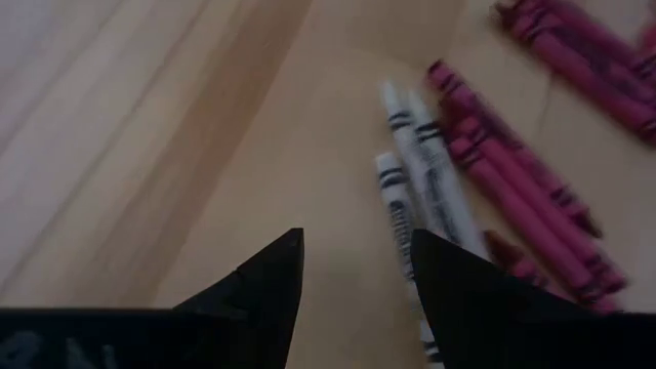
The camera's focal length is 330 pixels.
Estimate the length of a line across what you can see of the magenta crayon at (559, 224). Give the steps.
Actual span ≈ 8.0 cm
Edges: (462, 121), (619, 288)
Span in pixels = √((619 − 462)² + (288 − 121)²) = 229 px
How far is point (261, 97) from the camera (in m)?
0.144
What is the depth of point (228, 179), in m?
0.132
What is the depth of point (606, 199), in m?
0.129
